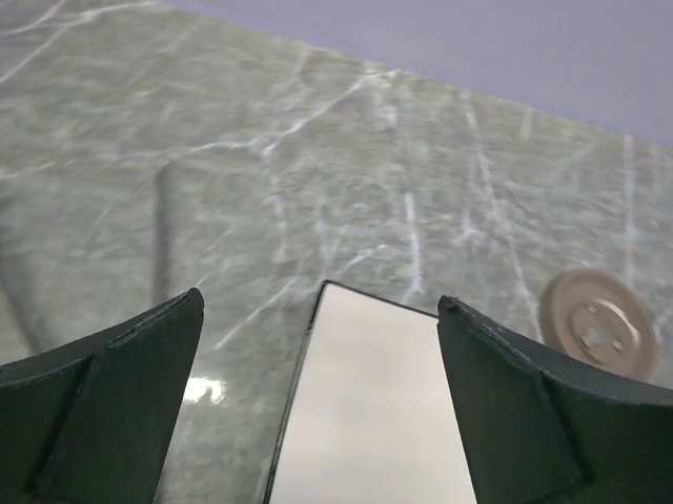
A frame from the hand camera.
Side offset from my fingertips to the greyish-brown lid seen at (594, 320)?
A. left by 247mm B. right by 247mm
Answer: B.
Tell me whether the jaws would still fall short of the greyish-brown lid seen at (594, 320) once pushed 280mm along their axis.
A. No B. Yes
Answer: A.
